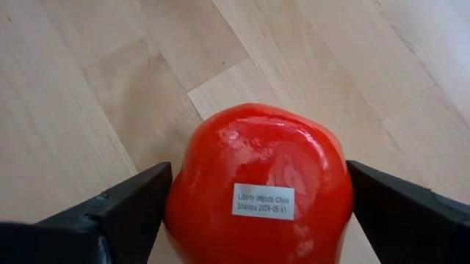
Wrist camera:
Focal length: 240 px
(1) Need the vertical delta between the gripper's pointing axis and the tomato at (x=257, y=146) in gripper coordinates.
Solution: Just 2.4 centimeters up.
